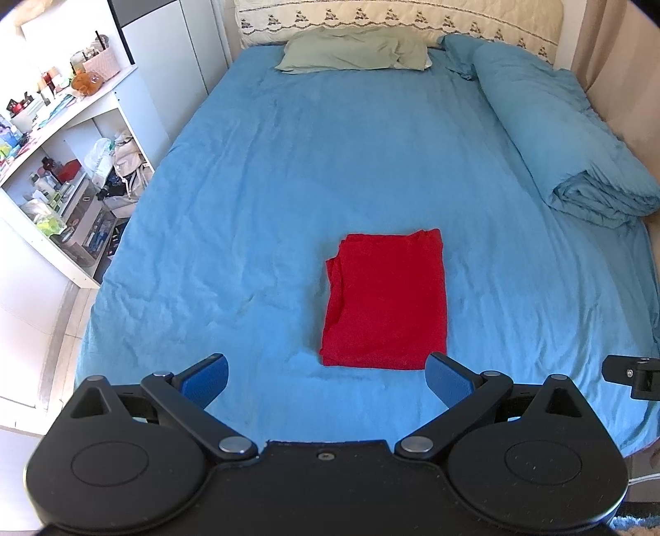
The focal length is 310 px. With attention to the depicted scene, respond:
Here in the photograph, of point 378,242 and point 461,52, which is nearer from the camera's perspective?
point 378,242

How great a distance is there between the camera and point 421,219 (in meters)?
0.659

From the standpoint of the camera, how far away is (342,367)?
50.4 centimetres

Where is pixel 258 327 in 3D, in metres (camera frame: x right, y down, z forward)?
(-0.127, 0.074, 0.550)

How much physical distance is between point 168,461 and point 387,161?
824mm

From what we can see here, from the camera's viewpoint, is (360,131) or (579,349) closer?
(579,349)

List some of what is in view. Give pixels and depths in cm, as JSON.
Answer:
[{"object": "pillow", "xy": [355, 55], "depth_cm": 101.9}, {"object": "bed", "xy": [246, 206], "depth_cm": 70.5}]

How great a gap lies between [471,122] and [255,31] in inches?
47.29

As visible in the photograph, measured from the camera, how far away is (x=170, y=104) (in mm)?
990

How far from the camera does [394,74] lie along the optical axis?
3.404 feet

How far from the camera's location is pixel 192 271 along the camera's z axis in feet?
2.042

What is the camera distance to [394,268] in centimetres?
57.9

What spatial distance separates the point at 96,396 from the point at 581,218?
100.3cm

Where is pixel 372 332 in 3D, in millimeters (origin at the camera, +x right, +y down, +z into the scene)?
(76, 79, 519)

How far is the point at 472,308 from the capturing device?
54.3cm

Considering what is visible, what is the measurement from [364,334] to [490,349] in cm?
24.1

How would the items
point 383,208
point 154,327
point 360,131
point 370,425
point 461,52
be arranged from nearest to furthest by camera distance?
1. point 370,425
2. point 154,327
3. point 383,208
4. point 360,131
5. point 461,52

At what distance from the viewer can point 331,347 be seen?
1.674 feet
